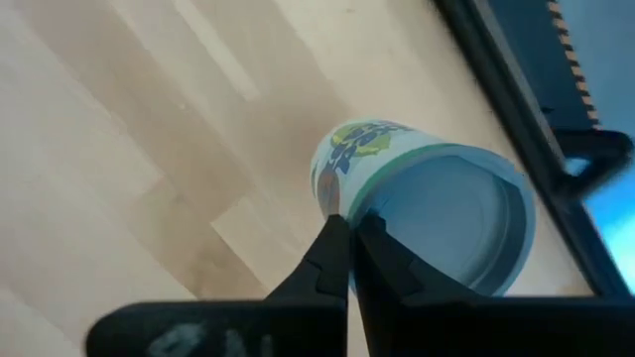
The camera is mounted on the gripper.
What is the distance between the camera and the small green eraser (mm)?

I can't spot any small green eraser.

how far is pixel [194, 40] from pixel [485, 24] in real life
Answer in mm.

214 millimeters

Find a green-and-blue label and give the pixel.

[369, 145]

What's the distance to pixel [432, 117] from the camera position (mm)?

261 millimeters

